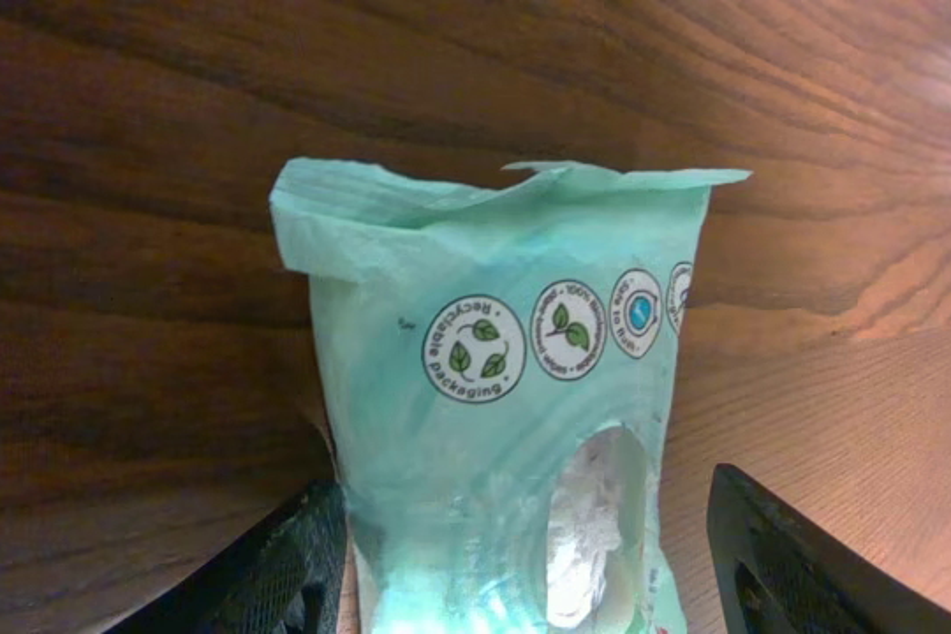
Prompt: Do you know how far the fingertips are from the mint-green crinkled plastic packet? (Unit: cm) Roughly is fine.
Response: Something like 4 cm.

